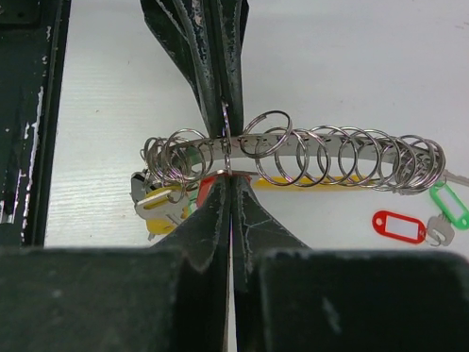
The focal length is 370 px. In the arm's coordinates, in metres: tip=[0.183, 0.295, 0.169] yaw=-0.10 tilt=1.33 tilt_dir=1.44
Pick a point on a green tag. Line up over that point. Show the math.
Green tag: at (443, 195)
Spot straight below the gripper: (202, 245)
Error right in the picture ≈ 0.219 m
Error up in the picture ≈ 0.049 m
Picture right, in the arm's axes = (cos(yaw), sin(yaw)) = (cos(-0.10), sin(-0.10)) = (0.995, -0.100)
Picture up, in the arm's axes = (-sin(yaw), cos(yaw)) = (0.100, 0.995)
Move = error right × picture right + error up × picture up = 0.219 × (0.995, -0.100) + 0.049 × (0.100, 0.995) = (0.223, 0.027) m
New position = tip + move = (0.183, 0.295) + (0.223, 0.027) = (0.406, 0.322) m
Distance to move = √(0.223² + 0.027²) = 0.225 m
Lined up before the move (within 0.02 m)? 0.225 ≥ 0.02, so no
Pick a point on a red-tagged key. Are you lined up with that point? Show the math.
Red-tagged key: at (394, 226)
Spot straight below the gripper: (202, 245)
Error right in the picture ≈ 0.167 m
Error up in the picture ≈ 0.020 m
Picture right, in the arm's axes = (cos(yaw), sin(yaw)) = (cos(-0.10), sin(-0.10)) = (0.995, -0.100)
Picture up, in the arm's axes = (-sin(yaw), cos(yaw)) = (0.100, 0.995)
Move = error right × picture right + error up × picture up = 0.167 × (0.995, -0.100) + 0.020 × (0.100, 0.995) = (0.168, 0.003) m
New position = tip + move = (0.183, 0.295) + (0.168, 0.003) = (0.351, 0.298) m
Distance to move = √(0.168² + 0.003²) = 0.168 m
Lined up (within 0.02 m)? 0.168 ≥ 0.02, so no
